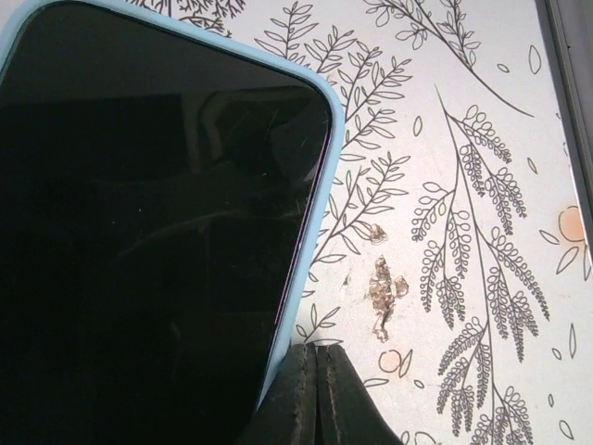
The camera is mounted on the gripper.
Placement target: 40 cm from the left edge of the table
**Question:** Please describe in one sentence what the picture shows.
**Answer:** A dark-screened phone with a light blue edge lies on a white surface printed with leafy branches, with a dark gripper tip visible at the bottom and a worn patch on the surface.

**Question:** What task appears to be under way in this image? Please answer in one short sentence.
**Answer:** The gripper appears to be positioned at the edge of a phone, possibly to pick it up or move it.

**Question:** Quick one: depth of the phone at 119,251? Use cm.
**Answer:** 9.4 cm

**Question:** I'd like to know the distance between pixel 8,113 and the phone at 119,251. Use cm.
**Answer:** 4.1 cm

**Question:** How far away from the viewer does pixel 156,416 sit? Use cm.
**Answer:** 9.2 cm

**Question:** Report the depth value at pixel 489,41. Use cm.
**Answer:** 11.6 cm

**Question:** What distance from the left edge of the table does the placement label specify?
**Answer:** 40 cm

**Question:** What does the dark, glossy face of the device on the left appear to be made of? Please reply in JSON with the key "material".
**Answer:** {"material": "glass"}

